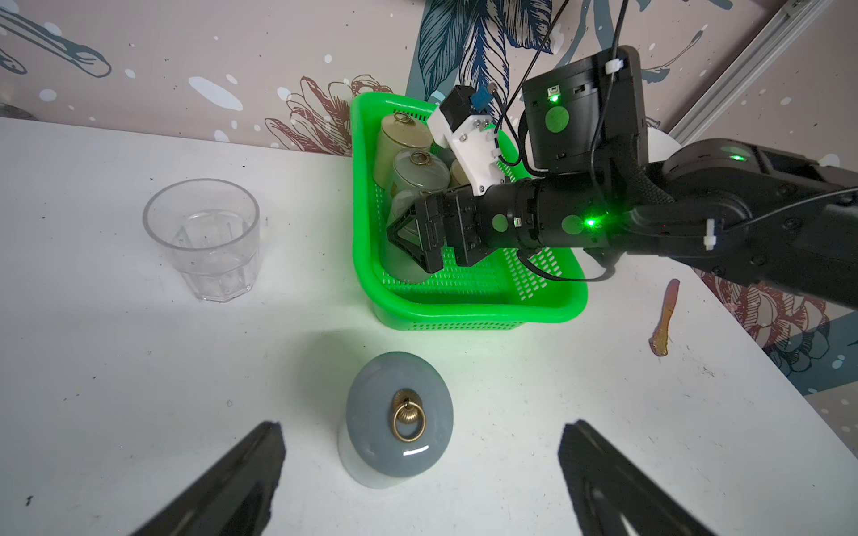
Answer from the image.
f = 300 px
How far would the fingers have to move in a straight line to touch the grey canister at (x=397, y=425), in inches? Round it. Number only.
5
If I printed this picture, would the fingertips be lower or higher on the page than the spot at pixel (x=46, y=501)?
higher
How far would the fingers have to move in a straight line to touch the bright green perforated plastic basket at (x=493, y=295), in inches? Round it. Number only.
13
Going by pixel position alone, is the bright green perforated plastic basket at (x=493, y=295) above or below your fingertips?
above
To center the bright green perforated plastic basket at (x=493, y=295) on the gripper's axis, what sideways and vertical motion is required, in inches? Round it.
right by 4, down by 6
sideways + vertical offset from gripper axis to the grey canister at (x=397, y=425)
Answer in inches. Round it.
left by 1, down by 4
